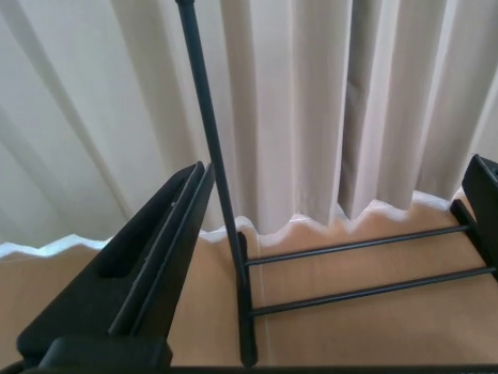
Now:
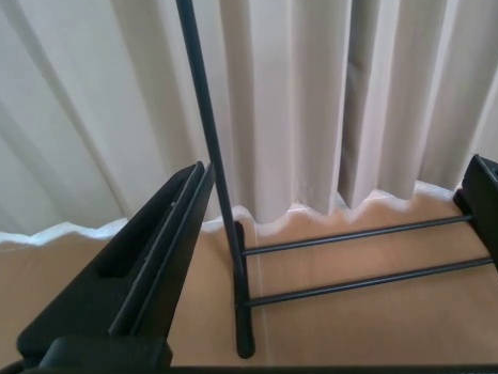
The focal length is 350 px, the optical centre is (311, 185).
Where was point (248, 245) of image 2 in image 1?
[250, 255]
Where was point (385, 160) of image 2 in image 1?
[383, 172]
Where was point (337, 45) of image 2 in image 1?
[336, 66]
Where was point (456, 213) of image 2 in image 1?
[453, 223]
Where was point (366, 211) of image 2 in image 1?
[365, 221]
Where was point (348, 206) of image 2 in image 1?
[348, 217]
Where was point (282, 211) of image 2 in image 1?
[284, 221]
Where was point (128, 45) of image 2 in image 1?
[136, 68]
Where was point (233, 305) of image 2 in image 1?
[237, 315]
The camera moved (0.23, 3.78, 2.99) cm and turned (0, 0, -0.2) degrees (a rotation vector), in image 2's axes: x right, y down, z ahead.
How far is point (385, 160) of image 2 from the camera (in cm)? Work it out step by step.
Match in image 1: (383, 172)
Lens distortion: small
Without the rotation = (383, 172) rotated by (0, 0, 0.2) degrees = (383, 172)
Disparity in y = 172 - 160 = 12 px
Pixels from centre = 172 - 185 = -13 px
Depth = (focal length * move down - pixels from centre * move ahead) / disparity = (350 * 3.78 - (-13) * 2.99) / 12 = (1323 - (-38.87)) / 12 = 1361.87 / 12 = 113.5 cm
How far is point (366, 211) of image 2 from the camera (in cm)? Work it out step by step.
Match in image 1: (365, 221)
Lens distortion: small
Without the rotation = (365, 221) rotated by (0, 0, 0.2) degrees = (365, 221)
Disparity in y = 221 - 211 = 10 px
Pixels from centre = 221 - 185 = 36 px
Depth = (focal length * move down - pixels from centre * move ahead) / disparity = (350 * 3.78 - 36 * 2.99) / 10 = (1323 - 107.64) / 10 = 1215.36 / 10 = 121.5 cm
